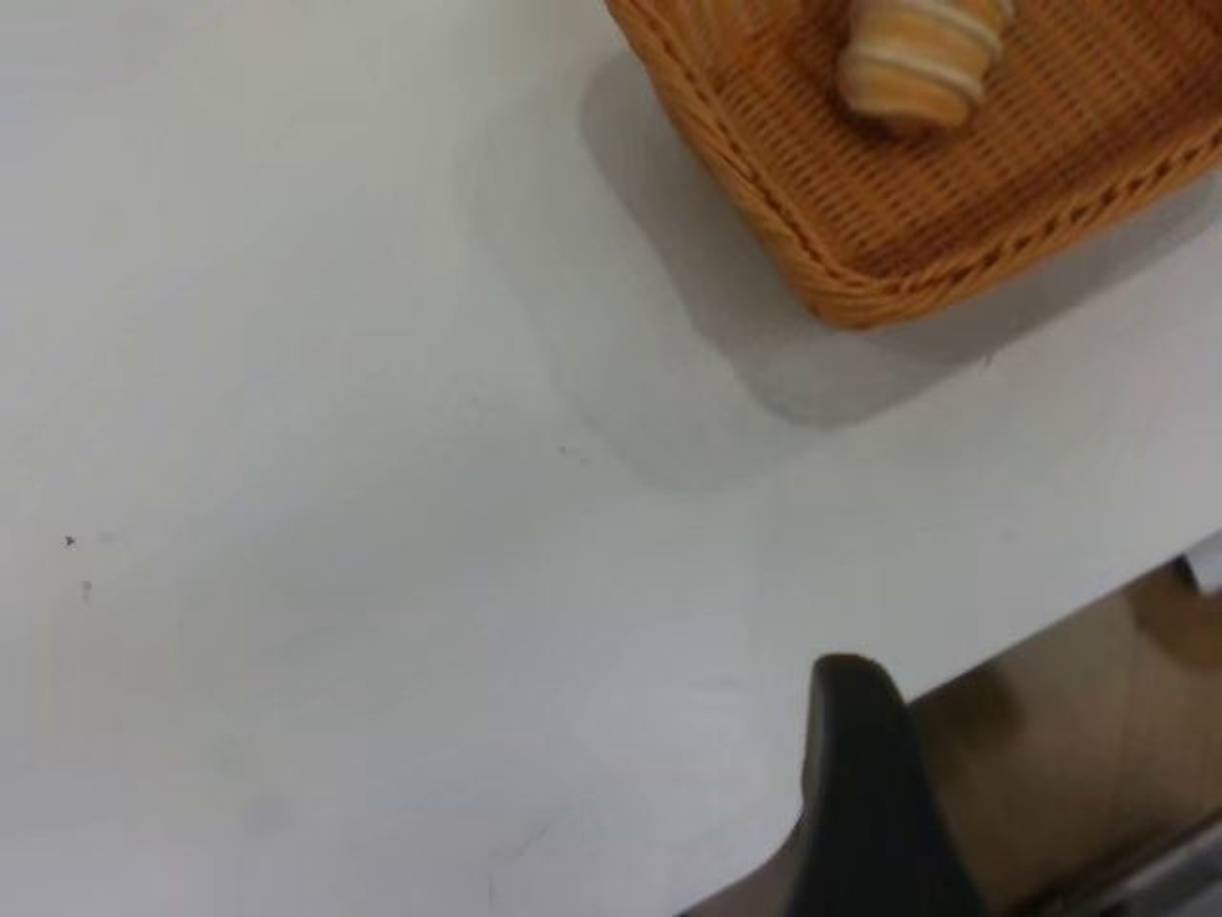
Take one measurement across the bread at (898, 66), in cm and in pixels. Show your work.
True span ≈ 5.9 cm
Endpoints: (839, 66), (990, 66)
Apparent span = 990 - 839 = 151 px
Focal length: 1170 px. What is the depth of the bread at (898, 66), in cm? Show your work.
Depth = focal length × true span / apparent span = 1170 × 5.9 / 151 = 45.7 cm
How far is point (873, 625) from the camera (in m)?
0.424
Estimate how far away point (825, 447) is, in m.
0.452
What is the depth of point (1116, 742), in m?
1.097
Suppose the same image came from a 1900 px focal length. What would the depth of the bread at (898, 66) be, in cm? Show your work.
Depth = focal length × true span / apparent span = 1900 × 5.9 / 151 = 74.2 cm
